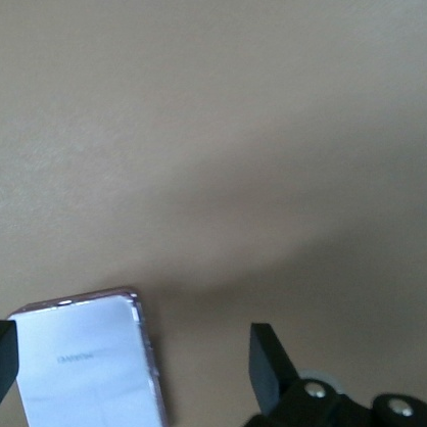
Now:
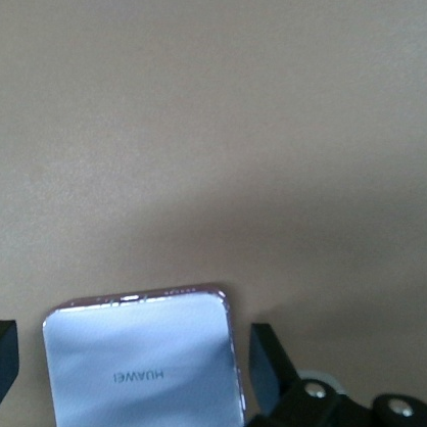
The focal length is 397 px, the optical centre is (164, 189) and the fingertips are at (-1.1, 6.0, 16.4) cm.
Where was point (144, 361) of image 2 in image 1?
[78, 347]
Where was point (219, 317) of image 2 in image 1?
[127, 313]
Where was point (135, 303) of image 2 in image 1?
[68, 306]
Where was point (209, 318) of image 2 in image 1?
[120, 314]
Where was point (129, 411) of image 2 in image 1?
[69, 385]
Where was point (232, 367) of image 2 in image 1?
[140, 348]
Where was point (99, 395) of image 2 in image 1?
[48, 374]
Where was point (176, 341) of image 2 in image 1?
[98, 332]
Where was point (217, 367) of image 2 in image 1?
[129, 348]
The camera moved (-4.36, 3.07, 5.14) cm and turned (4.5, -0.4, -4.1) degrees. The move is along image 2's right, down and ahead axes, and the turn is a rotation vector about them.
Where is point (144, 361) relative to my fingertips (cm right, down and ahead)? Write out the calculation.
Match in image 1: (78, 347)
Lens distortion: small
Without the rotation = (78, 347) rotated by (-4.5, 0.4, 4.1) degrees = (65, 377)
Disparity in x = 65 - 144 = -79 px
Pixels from centre = 65 - 164 = -99 px
Depth = (focal length · move right - pixels from centre · move ahead) / disparity = (397 · (-4.36) - (-99) · 5.14) / (-79) = (-1730.92 - (-508.86)) / (-79) = -1222.06 / (-79) = 15.5 cm
Right of the camera = (x - centre x) · depth / focal length = (144 - 164) · 15.5 / 397 = -0.8 cm
Down from the camera = (y - centre y) · depth / focal length = (361 - 189) · 15.5 / 397 = 6.7 cm
Offset = (right, down, depth) - fingertips = (-0.8, 6.7, 15.5) - (-1.1, 6.0, 16.4) = (0.3, 0.7, -0.9) cm
If I closed now, would that point be between the fingertips? yes
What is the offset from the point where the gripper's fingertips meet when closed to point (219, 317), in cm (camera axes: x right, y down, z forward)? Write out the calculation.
Match in image 1: (127, 313)
Lens distortion: small
Without the rotation = (127, 313) rotated by (-4.5, 0.4, 4.1) degrees = (119, 345)
Disparity in x = 119 - 219 = -100 px
Pixels from centre = 119 - 164 = -45 px
Depth = (focal length · move right - pixels from centre · move ahead) / disparity = (397 · (-4.36) - (-45) · 5.14) / (-100) = (-1730.92 - (-231.3)) / (-100) = -1499.62 / (-100) = 15.0 cm
Right of the camera = (x - centre x) · depth / focal length = (219 - 164) · 15.0 / 397 = 2.1 cm
Down from the camera = (y - centre y) · depth / focal length = (317 - 189) · 15.0 / 397 = 4.8 cm
Offset = (right, down, depth) - fingertips = (2.1, 4.8, 15.0) - (-1.1, 6.0, 16.4) = (3.2, -1.2, -1.4) cm
If I closed now, would that point be between the fingertips? maybe
